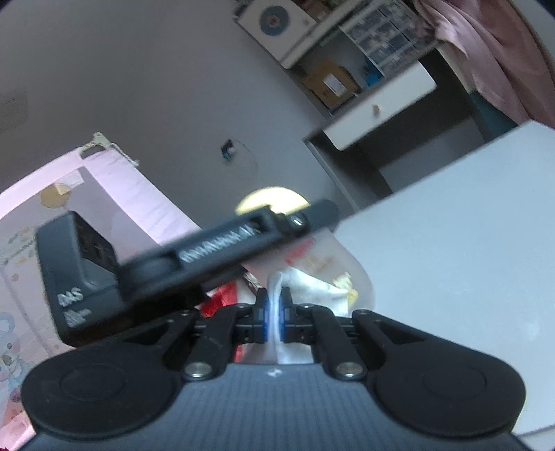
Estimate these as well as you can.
### For my depth test, please say which of the spot at pixel x=167, y=85 and the spot at pixel x=113, y=180 is the farther object.
spot at pixel x=167, y=85

### Need the farther of the spot at pixel x=118, y=135 and the spot at pixel x=386, y=217 from the camera.
spot at pixel x=118, y=135

### need distance the spot at pixel x=386, y=217 to the spot at pixel x=392, y=218
In cm, please.
2.0

### What is the distance between the camera and the spot at pixel x=392, y=218 (cm)?
32.9

### Where along the depth axis is the spot at pixel x=139, y=111, counting from the camera (cm)?
244.0

### If I'm looking through this camera, how far away is the spot at pixel x=397, y=70 (cm)?
78.8

### How far do you reckon the spot at pixel x=167, y=85 is from the spot at pixel x=118, y=135 (cm)?
115.0

